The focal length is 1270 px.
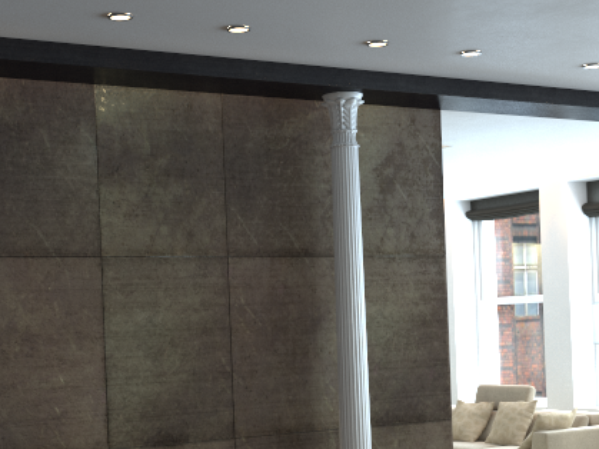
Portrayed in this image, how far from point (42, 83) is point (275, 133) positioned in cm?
139

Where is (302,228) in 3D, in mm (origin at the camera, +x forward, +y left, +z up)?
(7270, -16, -23)

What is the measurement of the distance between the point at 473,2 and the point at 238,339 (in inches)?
91.8

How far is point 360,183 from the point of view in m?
7.52

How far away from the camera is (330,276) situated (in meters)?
7.34

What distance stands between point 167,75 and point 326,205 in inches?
54.4

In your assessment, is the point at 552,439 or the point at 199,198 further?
the point at 552,439

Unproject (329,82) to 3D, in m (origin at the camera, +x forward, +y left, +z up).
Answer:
(6.93, -0.16, 0.76)

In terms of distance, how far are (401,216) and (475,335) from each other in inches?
288

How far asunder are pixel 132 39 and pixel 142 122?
2.47 feet

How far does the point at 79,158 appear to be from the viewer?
21.6ft

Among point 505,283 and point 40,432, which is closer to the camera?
point 40,432

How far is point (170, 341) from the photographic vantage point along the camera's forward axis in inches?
266

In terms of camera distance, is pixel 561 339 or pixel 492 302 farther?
pixel 492 302

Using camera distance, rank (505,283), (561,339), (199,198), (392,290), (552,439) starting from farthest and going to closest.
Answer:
(505,283), (561,339), (552,439), (392,290), (199,198)

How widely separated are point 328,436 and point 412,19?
2536 mm

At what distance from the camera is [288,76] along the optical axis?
679 centimetres

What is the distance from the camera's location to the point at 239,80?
669 centimetres

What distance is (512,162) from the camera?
448 inches

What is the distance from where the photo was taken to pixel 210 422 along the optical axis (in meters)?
6.84

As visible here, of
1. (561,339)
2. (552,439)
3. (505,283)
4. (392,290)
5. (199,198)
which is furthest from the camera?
(505,283)

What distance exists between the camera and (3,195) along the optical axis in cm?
633

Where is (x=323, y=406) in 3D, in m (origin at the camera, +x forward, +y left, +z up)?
(7.24, -0.14, -1.05)
